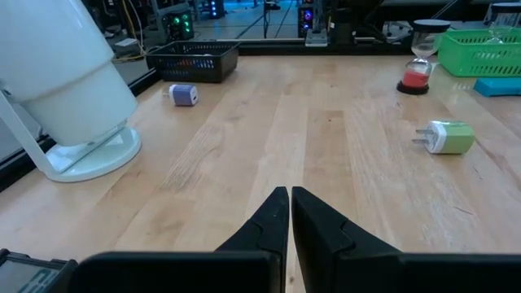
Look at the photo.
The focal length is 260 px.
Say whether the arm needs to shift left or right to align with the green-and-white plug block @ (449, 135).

right

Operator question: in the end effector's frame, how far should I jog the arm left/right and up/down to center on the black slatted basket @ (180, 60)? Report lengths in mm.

160 mm left and 44 mm up

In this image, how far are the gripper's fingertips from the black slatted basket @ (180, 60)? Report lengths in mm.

436 mm

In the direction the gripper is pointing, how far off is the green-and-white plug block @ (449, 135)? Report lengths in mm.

147 mm

